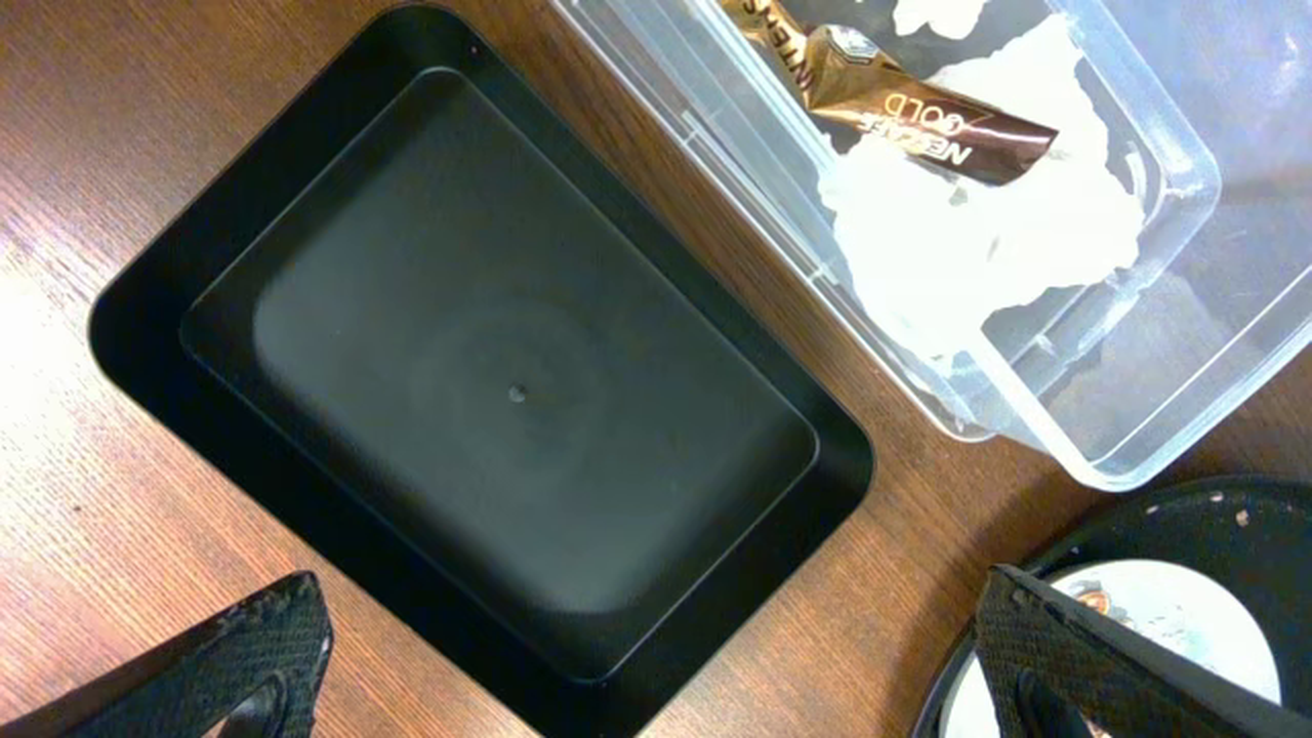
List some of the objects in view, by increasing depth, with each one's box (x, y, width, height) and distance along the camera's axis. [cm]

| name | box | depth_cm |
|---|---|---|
| brown gold candy wrapper | [722, 0, 336, 184] | 27.5 |
| black rectangular tray | [90, 6, 783, 728] | 29.1 |
| white crumpled tissue | [820, 14, 324, 355] | 29.9 |
| clear plastic container | [558, 0, 754, 490] | 30.4 |
| white round plate | [939, 560, 342, 178] | 34.5 |
| black round tray | [912, 478, 400, 260] | 35.6 |

